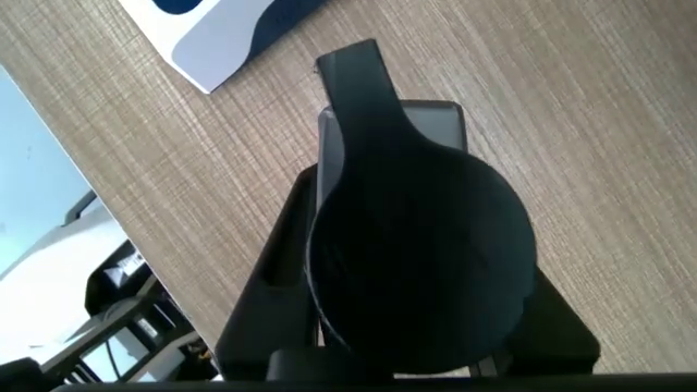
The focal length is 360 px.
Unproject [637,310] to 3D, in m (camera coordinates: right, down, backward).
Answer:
(0.147, 0.059, -0.178)

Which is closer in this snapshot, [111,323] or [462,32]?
[462,32]

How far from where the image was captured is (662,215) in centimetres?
17.5

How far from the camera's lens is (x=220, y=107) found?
0.597 feet

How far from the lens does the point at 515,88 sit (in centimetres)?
17.5

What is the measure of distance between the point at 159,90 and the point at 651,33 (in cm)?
24.5

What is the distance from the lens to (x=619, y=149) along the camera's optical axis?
6.84 inches

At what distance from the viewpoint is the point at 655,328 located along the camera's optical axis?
0.178 meters

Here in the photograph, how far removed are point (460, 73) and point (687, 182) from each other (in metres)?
0.124

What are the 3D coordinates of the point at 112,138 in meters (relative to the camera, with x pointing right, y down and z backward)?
(-0.123, -0.029, -0.185)

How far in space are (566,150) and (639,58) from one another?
56 millimetres

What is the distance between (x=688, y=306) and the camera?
177 millimetres

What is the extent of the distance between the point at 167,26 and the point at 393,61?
0.102m

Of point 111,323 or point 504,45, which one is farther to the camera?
point 111,323

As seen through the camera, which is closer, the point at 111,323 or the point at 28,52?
the point at 28,52

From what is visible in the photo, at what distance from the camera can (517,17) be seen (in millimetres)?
173

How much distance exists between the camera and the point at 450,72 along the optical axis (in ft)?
0.577

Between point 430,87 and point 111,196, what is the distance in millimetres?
175

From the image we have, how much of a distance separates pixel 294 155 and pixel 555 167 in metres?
0.131

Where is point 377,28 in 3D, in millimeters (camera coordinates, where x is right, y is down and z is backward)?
(15, -83, -177)

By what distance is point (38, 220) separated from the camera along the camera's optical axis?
0.929m
